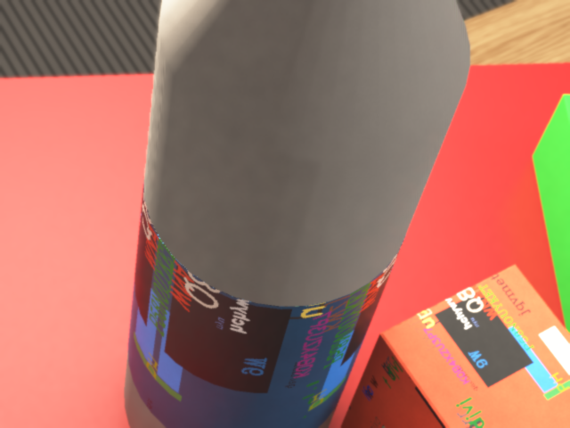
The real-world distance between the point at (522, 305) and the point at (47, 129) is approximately 244 mm.
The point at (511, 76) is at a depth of 689 mm.
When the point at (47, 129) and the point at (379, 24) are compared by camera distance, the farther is the point at (47, 129).
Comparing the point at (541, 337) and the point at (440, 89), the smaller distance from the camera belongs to the point at (440, 89).
